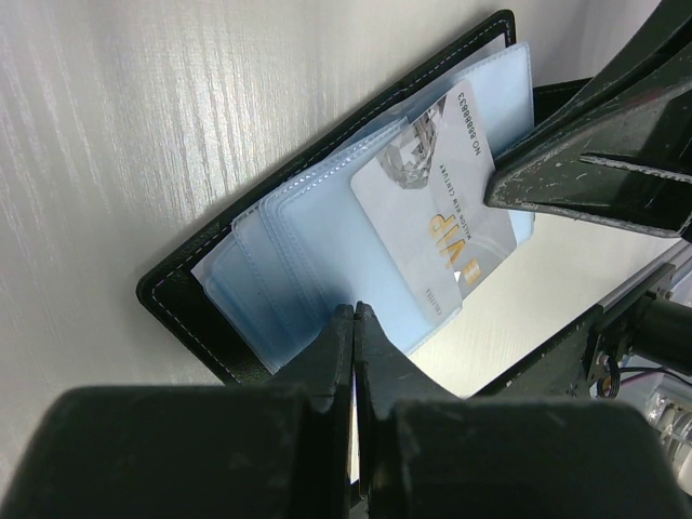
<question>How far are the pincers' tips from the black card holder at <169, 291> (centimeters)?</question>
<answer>6.3</answer>
